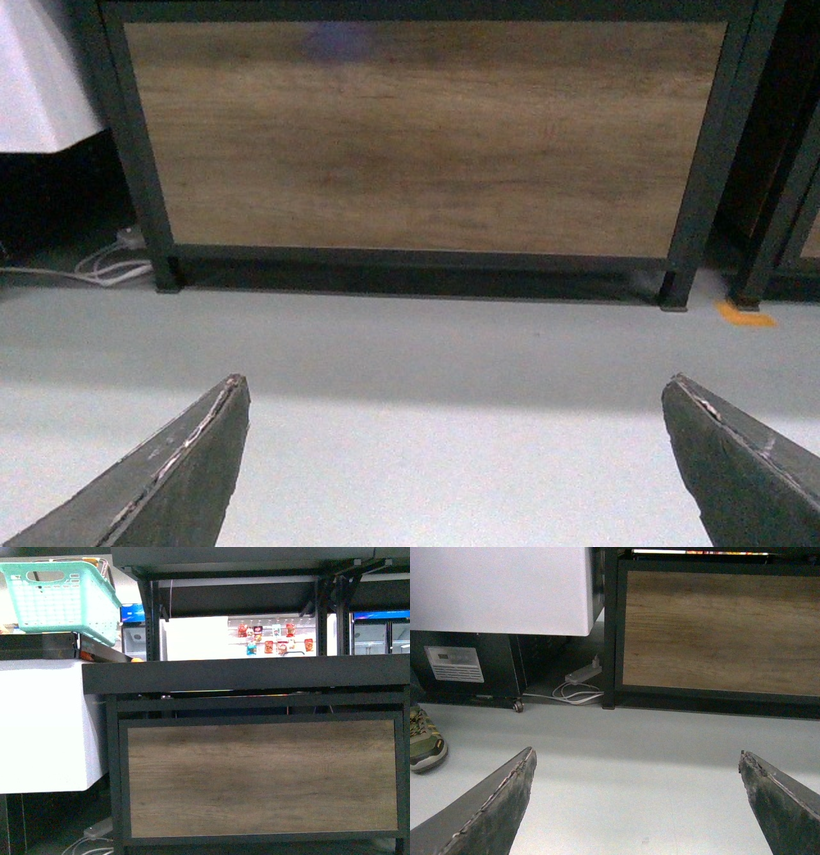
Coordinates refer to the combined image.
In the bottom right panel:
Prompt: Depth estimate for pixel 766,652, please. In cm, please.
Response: approximately 86.5 centimeters

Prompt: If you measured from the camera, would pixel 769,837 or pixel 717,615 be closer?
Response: pixel 769,837

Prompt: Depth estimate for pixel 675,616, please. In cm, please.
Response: approximately 83.1 centimeters

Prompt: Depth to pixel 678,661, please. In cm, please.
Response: approximately 91.2 centimeters

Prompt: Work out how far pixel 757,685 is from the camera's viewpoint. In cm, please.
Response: approximately 94.0 centimeters

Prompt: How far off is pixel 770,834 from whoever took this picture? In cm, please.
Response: approximately 8.3 centimeters

